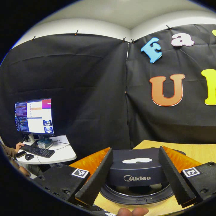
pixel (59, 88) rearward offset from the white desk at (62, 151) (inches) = 8.7
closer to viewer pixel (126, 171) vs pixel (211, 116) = pixel (126, 171)
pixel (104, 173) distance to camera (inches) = 3.5
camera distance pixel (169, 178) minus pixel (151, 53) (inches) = -25.3
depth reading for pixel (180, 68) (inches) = 19.7
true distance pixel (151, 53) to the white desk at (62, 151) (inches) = 46.2
